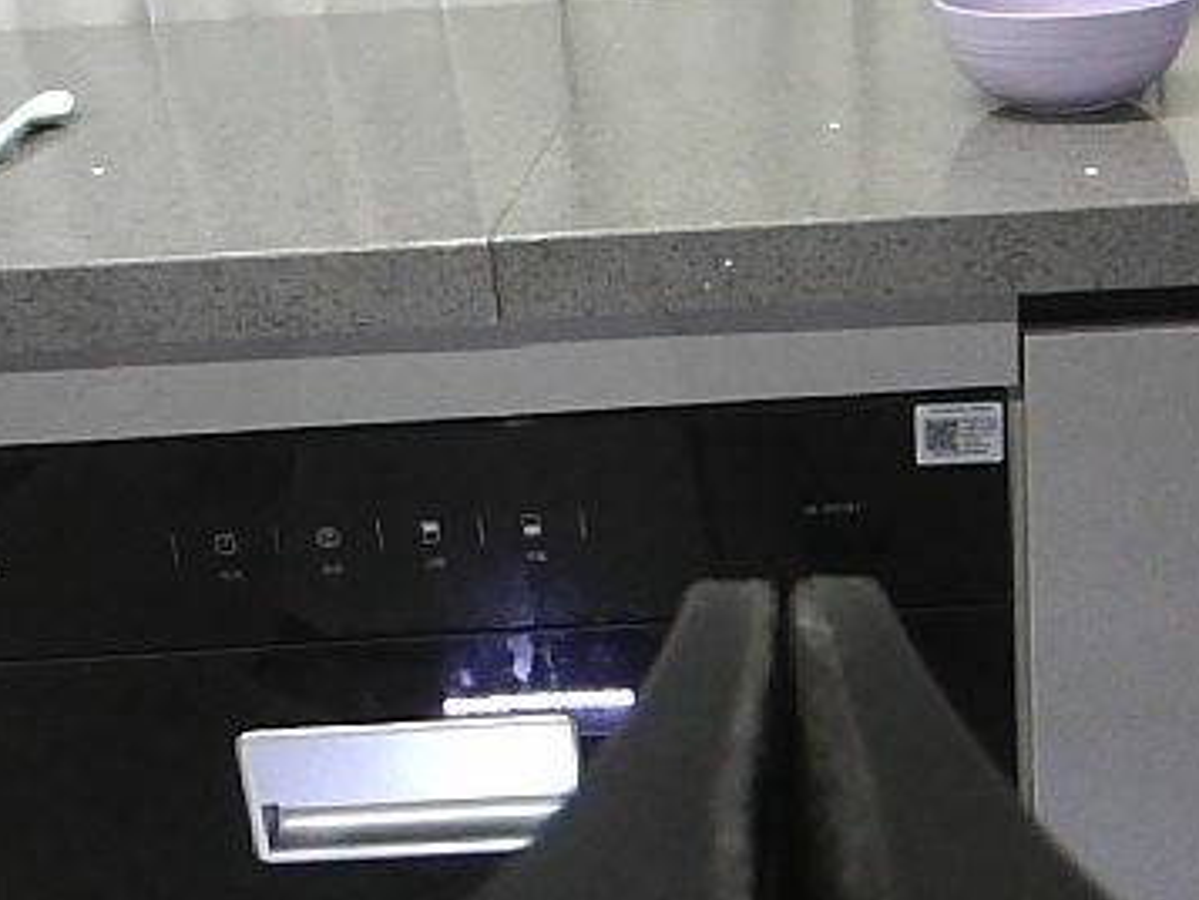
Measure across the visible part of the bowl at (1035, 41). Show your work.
Actual size ≈ 11.4 cm
Endpoints: (948, 41), (1180, 41)
Size in the image = 1180 - 948 = 232 px
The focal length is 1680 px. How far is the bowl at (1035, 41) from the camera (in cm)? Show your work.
Depth = focal length · actual size / size in the image = 1680 · 11.4 / 232 = 82.6 cm
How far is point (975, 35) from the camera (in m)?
0.838
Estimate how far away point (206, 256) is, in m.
0.723
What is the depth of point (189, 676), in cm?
81.1
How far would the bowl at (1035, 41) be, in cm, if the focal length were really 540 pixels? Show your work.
Depth = focal length · actual size / size in the image = 540 · 11.4 / 232 = 26.5 cm
